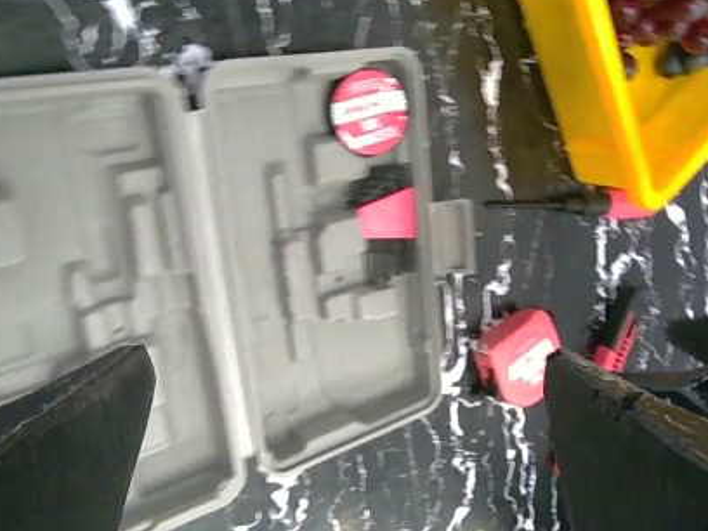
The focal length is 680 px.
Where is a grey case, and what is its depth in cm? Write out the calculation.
Pixel: (49, 217)
Opposite edges: (144, 71), (179, 522)
Apparent size = √((179 - 144)² + (522 - 71)²) = 452 px
True size ≈ 19.9 cm
Depth = focal length · true size / apparent size = 680 · 19.9 / 452 = 29.9 cm
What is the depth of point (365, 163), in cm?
35.2
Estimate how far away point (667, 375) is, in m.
0.29
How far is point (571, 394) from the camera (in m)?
0.13
